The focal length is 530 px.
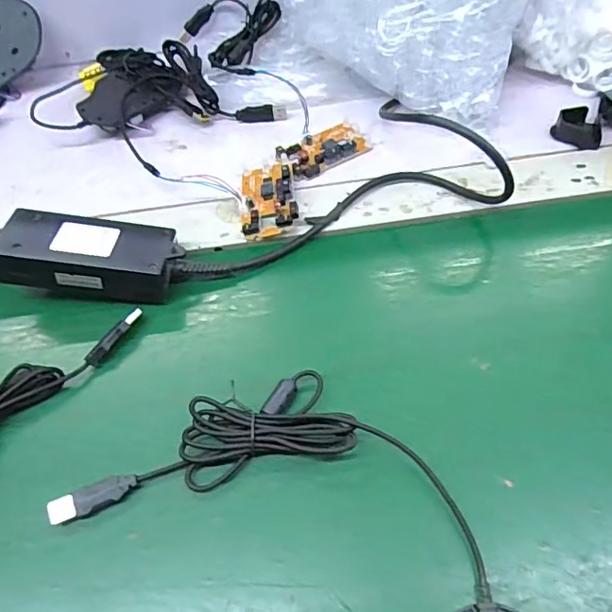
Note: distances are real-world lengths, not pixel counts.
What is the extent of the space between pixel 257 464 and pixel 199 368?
7.6 cm

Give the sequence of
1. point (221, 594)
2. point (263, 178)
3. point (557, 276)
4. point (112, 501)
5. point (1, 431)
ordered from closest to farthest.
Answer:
point (221, 594), point (112, 501), point (1, 431), point (557, 276), point (263, 178)

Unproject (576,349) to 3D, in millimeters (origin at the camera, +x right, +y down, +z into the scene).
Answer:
(173, 28, 336)

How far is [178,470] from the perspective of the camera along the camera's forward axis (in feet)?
1.01

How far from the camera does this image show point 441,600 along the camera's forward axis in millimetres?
262

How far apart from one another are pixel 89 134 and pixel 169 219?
13.9 cm

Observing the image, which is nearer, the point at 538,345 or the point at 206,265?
the point at 538,345

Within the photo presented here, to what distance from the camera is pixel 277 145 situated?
1.516 ft

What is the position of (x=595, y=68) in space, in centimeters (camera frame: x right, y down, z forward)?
(25.8, -21.2, 46.9)

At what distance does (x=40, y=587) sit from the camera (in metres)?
0.28

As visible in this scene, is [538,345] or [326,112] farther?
[326,112]

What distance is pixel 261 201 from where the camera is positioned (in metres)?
0.42

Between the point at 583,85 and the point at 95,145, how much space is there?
45.4 centimetres

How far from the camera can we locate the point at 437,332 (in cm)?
35.4

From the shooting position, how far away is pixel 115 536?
29.2 centimetres

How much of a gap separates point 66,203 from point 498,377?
37.3cm

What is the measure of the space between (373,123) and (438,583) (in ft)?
1.22

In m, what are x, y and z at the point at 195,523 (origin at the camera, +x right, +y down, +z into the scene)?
(-0.061, 0.120, 0.291)

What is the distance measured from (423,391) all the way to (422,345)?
0.114 ft

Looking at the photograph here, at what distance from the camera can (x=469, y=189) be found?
42.4cm

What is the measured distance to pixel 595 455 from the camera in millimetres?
299

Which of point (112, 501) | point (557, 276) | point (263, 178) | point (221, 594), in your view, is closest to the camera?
point (221, 594)

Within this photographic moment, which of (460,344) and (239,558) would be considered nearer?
(239,558)
